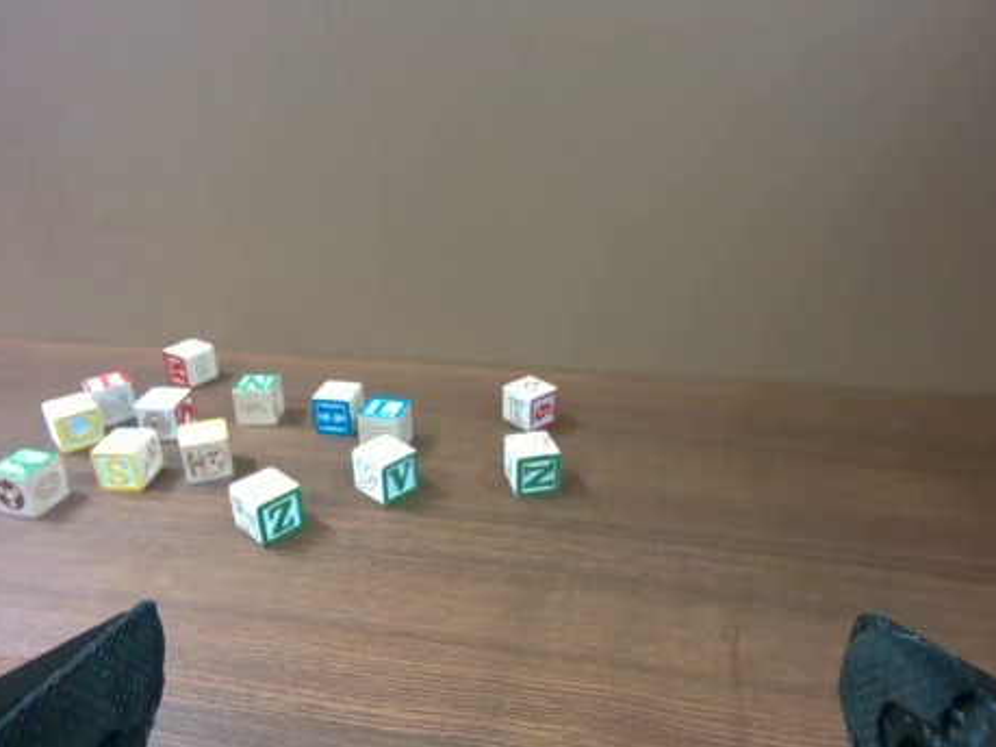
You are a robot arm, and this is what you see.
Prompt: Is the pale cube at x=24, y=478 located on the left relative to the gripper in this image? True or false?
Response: true

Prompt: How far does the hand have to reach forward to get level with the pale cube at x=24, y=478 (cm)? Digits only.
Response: 29.2

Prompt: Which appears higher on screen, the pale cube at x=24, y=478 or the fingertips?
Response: the pale cube at x=24, y=478

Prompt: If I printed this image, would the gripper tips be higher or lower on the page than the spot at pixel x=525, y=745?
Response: higher

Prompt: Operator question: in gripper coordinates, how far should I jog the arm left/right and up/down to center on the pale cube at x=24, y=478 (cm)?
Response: 29.4 to the left / 15.6 down

